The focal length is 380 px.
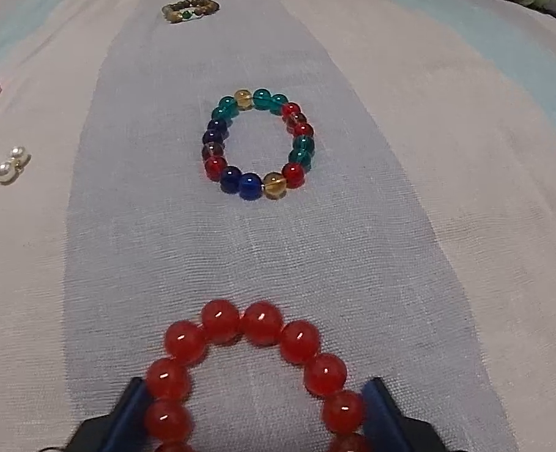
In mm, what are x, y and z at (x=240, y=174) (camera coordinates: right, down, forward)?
(-15, -22, 155)

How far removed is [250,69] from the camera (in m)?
0.218

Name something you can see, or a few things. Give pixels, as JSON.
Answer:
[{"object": "red bead bracelet", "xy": [257, 426]}, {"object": "small dark bead ring", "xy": [191, 10]}, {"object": "multicolour bead bracelet", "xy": [257, 144]}]

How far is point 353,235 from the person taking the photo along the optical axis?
141 mm

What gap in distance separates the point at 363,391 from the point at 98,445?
0.243 ft

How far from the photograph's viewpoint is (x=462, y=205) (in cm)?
15.3

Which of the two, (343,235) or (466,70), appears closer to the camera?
(343,235)

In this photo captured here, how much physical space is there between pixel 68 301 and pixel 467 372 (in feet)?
0.464

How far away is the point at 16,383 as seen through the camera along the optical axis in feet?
0.322

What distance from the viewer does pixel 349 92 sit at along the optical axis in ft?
0.666

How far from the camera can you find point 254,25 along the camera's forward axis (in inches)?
10.69

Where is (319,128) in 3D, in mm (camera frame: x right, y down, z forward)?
(20, -48, 180)

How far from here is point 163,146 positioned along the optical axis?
0.170 m

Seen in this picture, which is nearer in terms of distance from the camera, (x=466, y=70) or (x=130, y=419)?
(x=130, y=419)

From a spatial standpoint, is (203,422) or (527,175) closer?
(203,422)

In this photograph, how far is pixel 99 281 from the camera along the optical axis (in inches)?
4.91

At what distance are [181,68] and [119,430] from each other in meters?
0.210

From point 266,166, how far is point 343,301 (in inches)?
2.74
